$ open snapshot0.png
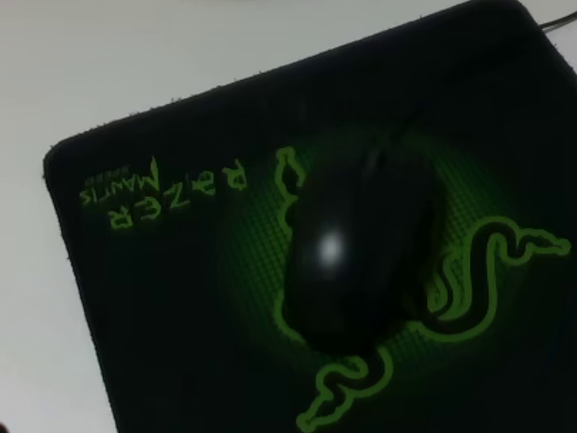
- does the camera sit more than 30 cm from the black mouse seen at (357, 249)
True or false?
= True.
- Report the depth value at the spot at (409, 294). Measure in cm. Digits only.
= 39.3
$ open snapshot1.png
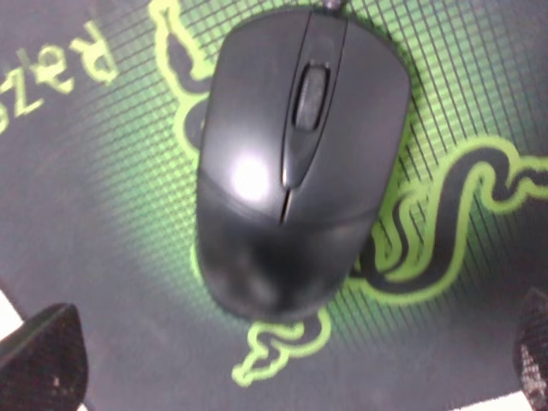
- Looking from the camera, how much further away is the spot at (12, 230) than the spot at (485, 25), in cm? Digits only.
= 4.3
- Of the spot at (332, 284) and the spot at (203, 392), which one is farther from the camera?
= spot at (203, 392)
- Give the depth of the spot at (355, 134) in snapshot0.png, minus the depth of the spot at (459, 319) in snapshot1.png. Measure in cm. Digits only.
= 24.7
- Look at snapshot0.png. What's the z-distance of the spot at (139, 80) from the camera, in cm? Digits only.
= 48.8
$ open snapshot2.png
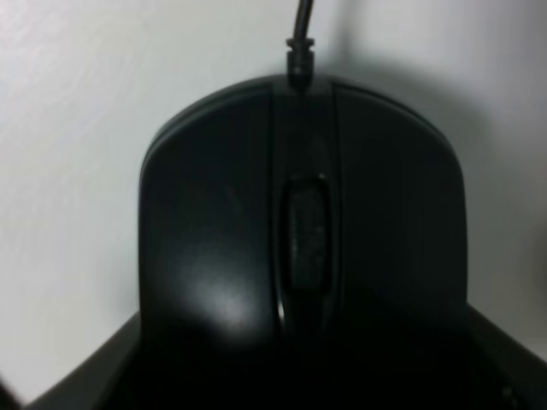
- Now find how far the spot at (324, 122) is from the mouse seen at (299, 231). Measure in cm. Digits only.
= 1.8
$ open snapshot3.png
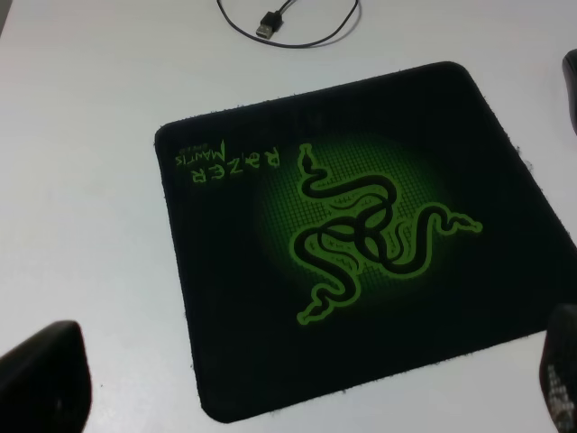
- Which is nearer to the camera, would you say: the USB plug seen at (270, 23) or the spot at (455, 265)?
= spot at (455, 265)
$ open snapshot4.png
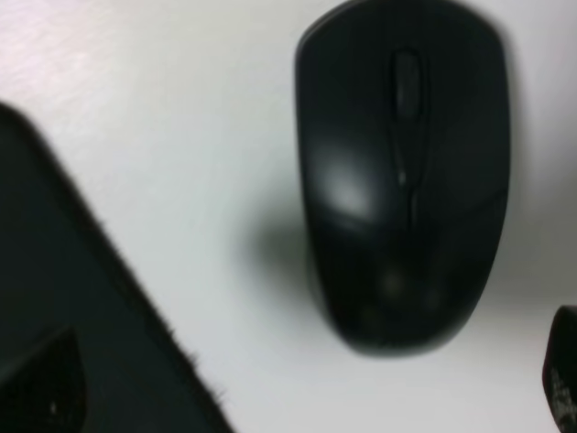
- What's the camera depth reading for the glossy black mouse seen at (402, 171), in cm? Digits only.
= 15.2
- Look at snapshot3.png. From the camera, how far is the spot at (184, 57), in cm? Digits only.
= 50.3
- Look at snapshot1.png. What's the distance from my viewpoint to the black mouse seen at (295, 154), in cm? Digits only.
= 14.6
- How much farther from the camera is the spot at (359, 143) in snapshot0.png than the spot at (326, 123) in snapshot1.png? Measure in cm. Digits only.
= 30.0
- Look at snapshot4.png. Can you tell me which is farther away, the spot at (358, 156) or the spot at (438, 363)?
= spot at (438, 363)
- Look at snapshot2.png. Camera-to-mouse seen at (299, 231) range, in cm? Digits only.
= 8.2
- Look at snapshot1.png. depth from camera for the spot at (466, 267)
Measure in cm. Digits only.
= 19.3
